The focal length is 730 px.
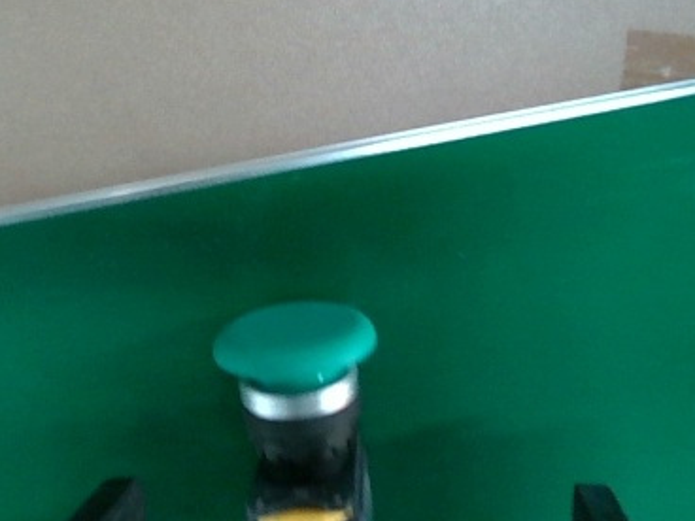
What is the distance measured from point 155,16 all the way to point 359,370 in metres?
0.137

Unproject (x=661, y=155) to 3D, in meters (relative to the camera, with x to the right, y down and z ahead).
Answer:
(0.082, -0.027, 0.183)

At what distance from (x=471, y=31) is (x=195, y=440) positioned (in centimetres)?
15.7

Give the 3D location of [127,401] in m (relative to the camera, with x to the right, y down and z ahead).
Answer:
(-0.058, 0.037, 0.202)

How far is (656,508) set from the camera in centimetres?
20.7

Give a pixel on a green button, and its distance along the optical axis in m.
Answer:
(295, 461), 0.190 m

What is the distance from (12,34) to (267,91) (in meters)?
0.085

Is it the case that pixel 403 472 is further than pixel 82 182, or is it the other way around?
pixel 82 182

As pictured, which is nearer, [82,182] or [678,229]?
[678,229]

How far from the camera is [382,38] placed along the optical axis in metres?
0.245

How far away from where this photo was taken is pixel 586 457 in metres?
0.204

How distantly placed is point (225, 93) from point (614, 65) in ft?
0.442

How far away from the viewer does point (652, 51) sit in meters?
0.244

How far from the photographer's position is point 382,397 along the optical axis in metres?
0.201

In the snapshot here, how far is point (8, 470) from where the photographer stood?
8.17 inches

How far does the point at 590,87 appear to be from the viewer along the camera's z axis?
247 mm

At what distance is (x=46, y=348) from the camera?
198 millimetres

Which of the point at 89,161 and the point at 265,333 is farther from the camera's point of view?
the point at 89,161
